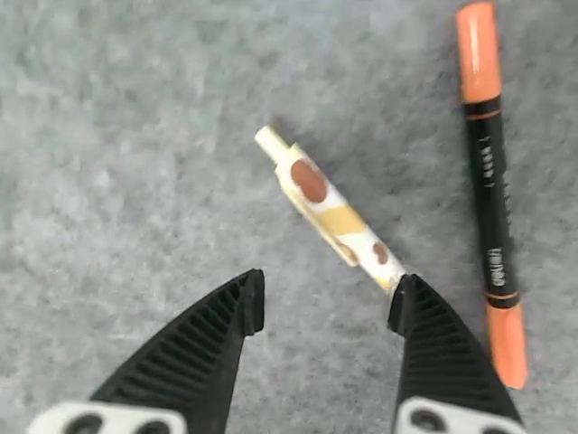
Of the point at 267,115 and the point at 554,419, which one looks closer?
the point at 267,115

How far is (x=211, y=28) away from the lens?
0.402 ft

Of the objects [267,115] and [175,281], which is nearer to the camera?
[267,115]

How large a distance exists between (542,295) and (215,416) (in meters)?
0.134

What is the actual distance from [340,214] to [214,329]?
5.6cm

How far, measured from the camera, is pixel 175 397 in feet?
0.265

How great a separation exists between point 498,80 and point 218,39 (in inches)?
3.36

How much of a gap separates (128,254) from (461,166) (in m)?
0.122

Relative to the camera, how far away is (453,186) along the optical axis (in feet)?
0.465

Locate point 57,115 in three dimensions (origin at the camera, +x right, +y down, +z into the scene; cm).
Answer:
(-7.7, -3.3, 13.1)

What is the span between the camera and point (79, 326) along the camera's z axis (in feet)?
0.531

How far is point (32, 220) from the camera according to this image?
0.144m

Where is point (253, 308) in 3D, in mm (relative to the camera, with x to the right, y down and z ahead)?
(-13, 26, 117)

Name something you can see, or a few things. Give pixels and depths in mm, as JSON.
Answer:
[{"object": "spotted pen", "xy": [330, 212], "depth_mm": 134}, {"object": "grey mat", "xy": [109, 136], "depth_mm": 134}, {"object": "orange marker", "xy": [488, 181], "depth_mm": 133}]

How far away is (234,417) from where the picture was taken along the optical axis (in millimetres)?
180

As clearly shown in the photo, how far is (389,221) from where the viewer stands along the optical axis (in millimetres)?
146

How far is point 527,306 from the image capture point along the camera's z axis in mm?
161

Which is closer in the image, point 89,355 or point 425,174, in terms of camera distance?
point 425,174
